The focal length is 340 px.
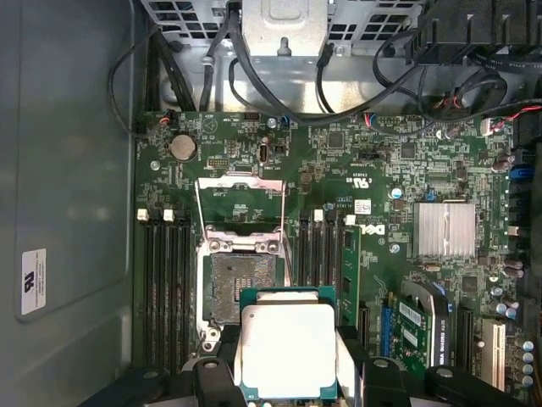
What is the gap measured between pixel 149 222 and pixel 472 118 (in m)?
0.271

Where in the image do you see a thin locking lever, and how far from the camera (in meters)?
(284, 242), 0.267 meters

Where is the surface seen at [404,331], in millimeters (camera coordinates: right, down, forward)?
(93, 86, 231)

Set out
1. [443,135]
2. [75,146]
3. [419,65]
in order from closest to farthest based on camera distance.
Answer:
[75,146] < [419,65] < [443,135]

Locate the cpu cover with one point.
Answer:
[242, 181]

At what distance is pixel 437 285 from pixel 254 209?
15.3 centimetres

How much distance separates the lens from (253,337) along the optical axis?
0.503 feet

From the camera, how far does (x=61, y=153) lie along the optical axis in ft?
0.593

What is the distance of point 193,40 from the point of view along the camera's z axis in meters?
0.280

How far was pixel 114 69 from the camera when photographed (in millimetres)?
235

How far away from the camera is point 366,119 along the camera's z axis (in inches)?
9.92

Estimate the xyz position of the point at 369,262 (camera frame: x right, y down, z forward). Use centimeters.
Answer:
(8.1, 4.4, 26.9)

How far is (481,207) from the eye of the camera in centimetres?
26.8

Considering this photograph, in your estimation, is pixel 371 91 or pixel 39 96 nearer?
pixel 39 96

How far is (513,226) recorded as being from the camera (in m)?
0.261

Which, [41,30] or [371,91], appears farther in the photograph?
[371,91]

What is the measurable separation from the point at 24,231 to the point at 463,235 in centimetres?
28.4

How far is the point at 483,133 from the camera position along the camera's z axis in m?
0.266

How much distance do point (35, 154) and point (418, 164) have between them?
257 millimetres

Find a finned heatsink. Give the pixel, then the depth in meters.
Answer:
(445, 229), 0.258 meters
